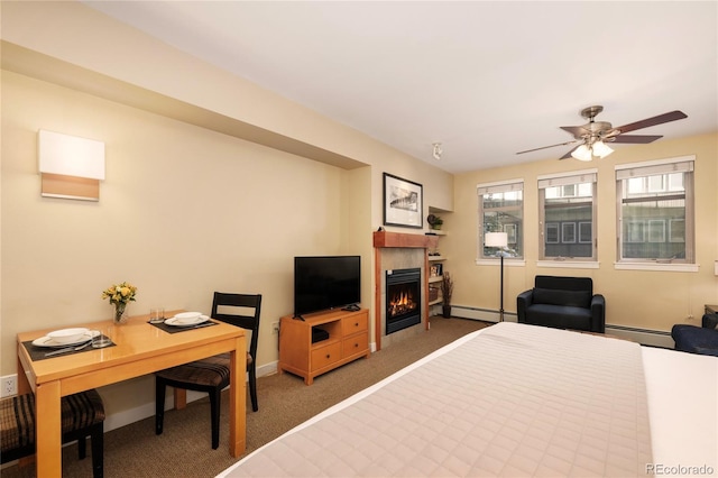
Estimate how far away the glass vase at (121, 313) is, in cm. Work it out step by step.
Opposite edges: (122, 303), (118, 324)
Actual span ~ 14.8 cm
Span in pixels = sqrt((122 - 118)**2 + (324 - 303)**2) = 21 px
Focal length ~ 310 px
Depth = focal length * actual span / span in pixels = 310 * 14.8 / 21 = 218.5 cm
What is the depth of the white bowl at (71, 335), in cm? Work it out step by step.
Opposite edges: (48, 339), (91, 332)
Actual span ~ 23.3 cm
Span in pixels = sqrt((91 - 48)**2 + (339 - 332)**2) = 44 px
Depth = focal length * actual span / span in pixels = 310 * 23.3 / 44 = 164.2 cm
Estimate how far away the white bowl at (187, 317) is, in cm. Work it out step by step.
Opposite edges: (176, 319), (202, 315)
Actual span ~ 17.9 cm
Span in pixels = sqrt((202 - 176)**2 + (319 - 315)**2) = 26 px
Depth = focal length * actual span / span in pixels = 310 * 17.9 / 26 = 213.4 cm
